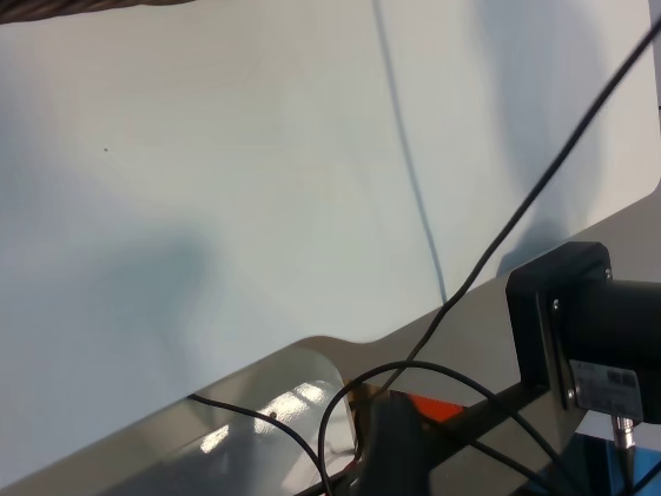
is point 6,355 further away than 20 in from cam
No.

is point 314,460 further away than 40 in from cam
No.

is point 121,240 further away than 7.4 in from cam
Yes.

